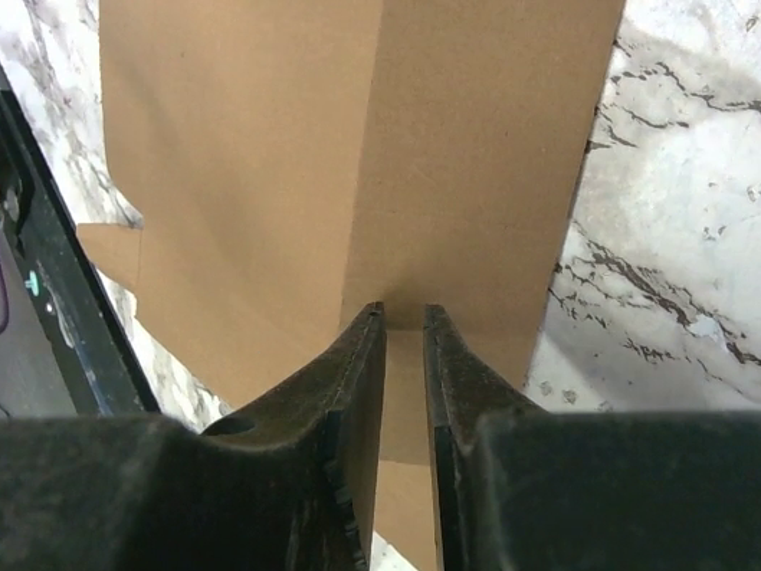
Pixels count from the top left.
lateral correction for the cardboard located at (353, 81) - left
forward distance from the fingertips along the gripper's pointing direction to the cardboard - 8.1 centimetres
